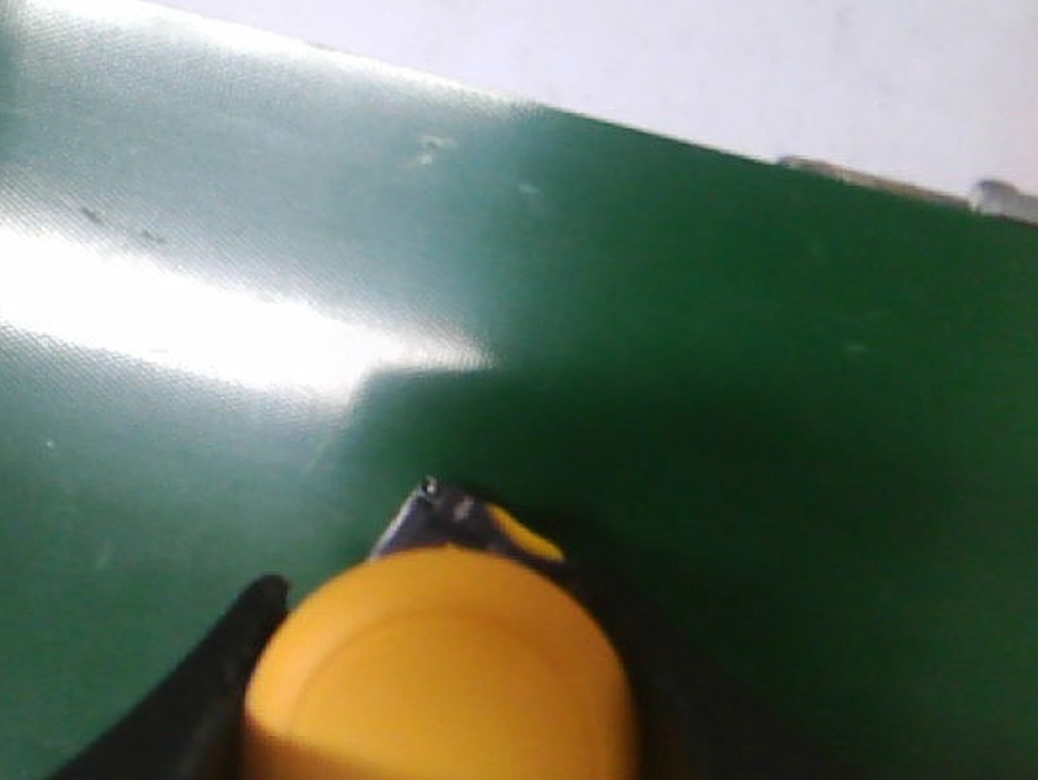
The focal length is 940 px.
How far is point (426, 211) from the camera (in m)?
0.165
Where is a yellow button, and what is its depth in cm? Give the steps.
Pixel: (443, 723)
Endpoints: (246, 710), (632, 710)
Apparent span = 632 - 246 = 386 px
True span ≈ 3.5 cm
Depth = focal length × true span / apparent span = 940 × 3.5 / 386 = 8.5 cm
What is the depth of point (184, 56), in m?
0.168
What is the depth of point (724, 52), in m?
0.233
